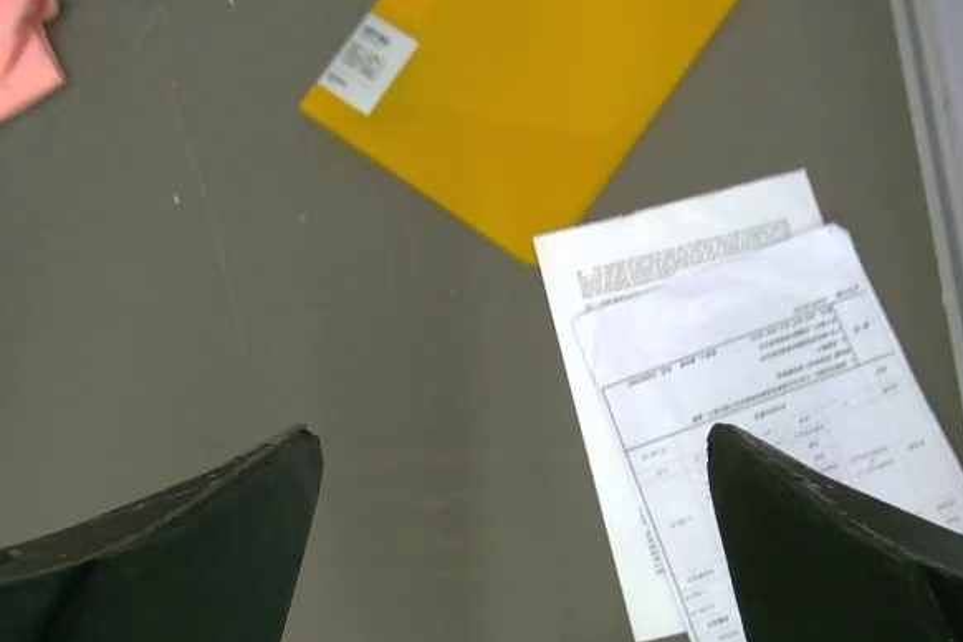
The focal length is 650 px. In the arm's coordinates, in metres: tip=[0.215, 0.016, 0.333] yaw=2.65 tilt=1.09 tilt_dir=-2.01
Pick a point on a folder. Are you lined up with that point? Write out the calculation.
Folder: pixel (505, 70)
Where the gripper would land, going straight down: (564, 473)
Error right in the picture ≈ -0.043 m
Error up in the picture ≈ 0.318 m
Picture right, in the arm's axes = (cos(yaw), sin(yaw)) = (cos(2.65), sin(2.65)) = (-0.882, 0.472)
Picture up, in the arm's axes = (-sin(yaw), cos(yaw)) = (-0.472, -0.882)
Move = error right * picture right + error up * picture up = -0.043 * (-0.882, 0.472) + 0.318 * (-0.472, -0.882) = (-0.112, -0.301) m
Target = tip + move = (0.215, 0.016) + (-0.112, -0.301) = (0.103, -0.285) m
Distance to move = sqrt((-0.112)^2 + (-0.301)^2) = 0.321 m
Lined up (within 0.02 m)? 0.321 >= 0.02, so no
